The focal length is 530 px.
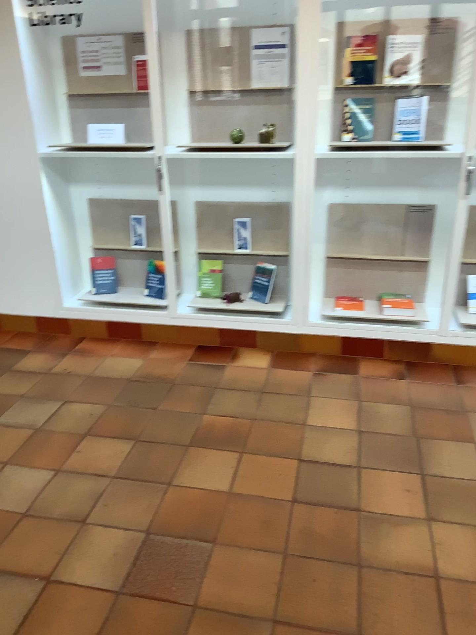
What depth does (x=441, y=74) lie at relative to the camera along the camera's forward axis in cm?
281

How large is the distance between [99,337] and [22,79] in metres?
1.59

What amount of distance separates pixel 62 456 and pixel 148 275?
1.31m

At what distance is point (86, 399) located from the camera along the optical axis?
2738 millimetres

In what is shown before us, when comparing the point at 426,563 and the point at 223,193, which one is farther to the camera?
the point at 223,193

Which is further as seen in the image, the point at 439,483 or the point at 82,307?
the point at 82,307

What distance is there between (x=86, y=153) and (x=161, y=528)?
2.28 m

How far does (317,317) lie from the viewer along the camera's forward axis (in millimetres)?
3264

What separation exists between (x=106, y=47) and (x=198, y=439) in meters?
2.30

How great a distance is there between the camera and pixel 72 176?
3451 mm

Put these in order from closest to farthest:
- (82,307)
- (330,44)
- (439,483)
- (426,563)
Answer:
(426,563) → (439,483) → (330,44) → (82,307)

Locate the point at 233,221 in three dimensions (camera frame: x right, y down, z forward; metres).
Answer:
(-0.02, -0.57, 3.34)

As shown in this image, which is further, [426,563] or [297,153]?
[297,153]

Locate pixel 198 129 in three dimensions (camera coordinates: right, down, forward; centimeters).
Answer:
(-23, -107, 311)

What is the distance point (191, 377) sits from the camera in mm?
2928

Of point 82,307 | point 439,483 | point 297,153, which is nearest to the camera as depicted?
point 439,483

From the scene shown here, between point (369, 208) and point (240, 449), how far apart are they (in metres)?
1.67

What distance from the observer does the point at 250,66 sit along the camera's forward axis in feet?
9.71

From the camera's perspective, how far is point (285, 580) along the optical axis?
5.58 feet

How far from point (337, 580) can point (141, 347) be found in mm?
1923

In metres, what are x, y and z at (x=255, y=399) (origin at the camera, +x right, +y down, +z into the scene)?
(0.09, 0.45, 2.70)

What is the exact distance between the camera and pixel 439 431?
242 centimetres

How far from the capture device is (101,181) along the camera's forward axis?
3.42 meters
